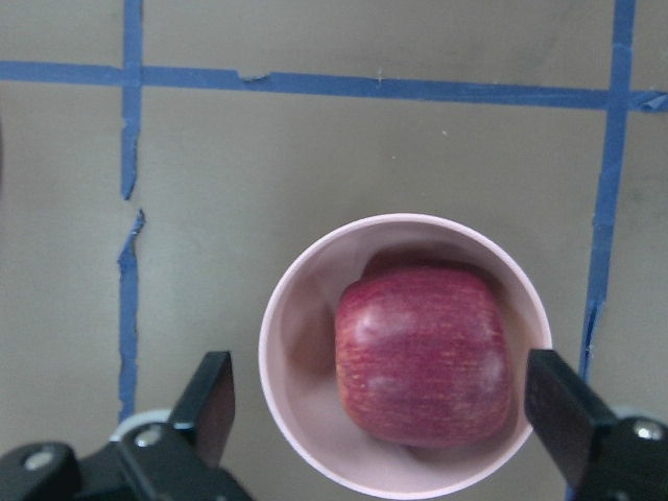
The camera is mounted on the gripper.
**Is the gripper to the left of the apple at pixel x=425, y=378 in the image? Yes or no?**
Yes

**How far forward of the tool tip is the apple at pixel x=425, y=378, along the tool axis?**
The apple at pixel x=425, y=378 is 2.5 cm ahead.

